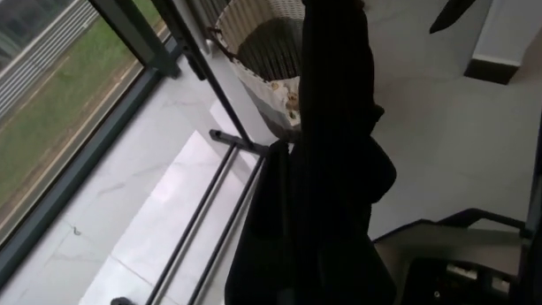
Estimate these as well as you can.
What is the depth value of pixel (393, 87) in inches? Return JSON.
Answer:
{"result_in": 46.0}
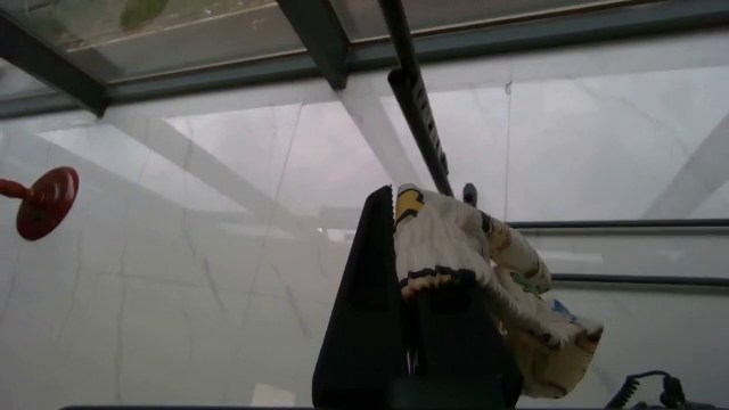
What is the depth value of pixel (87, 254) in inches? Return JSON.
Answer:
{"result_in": 60.8}
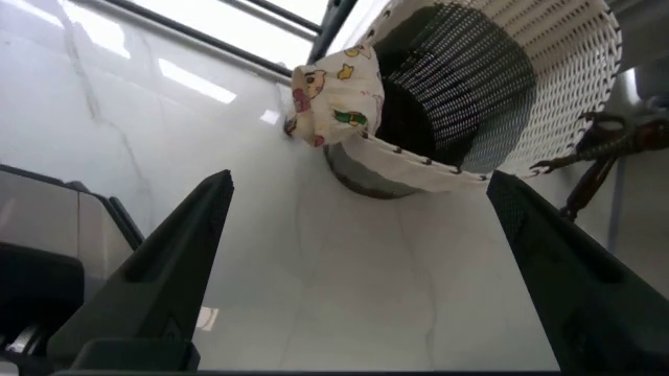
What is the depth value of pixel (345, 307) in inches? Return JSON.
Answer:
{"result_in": 32.5}
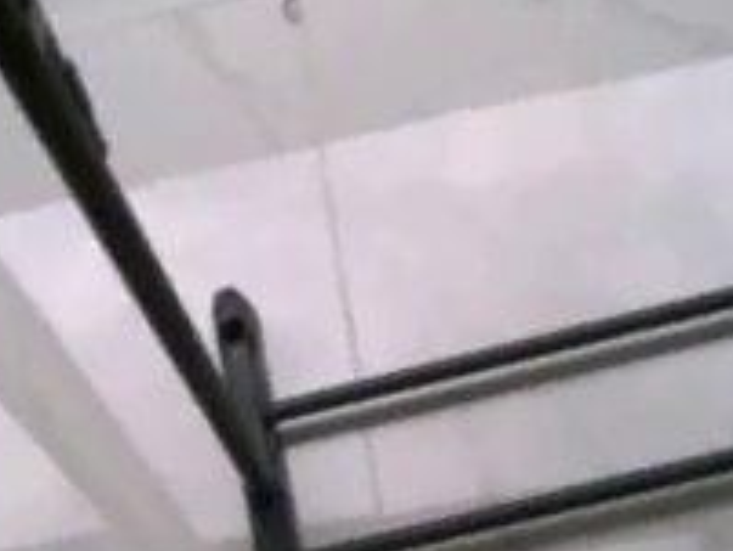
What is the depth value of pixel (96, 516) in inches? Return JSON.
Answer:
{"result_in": 38.5}
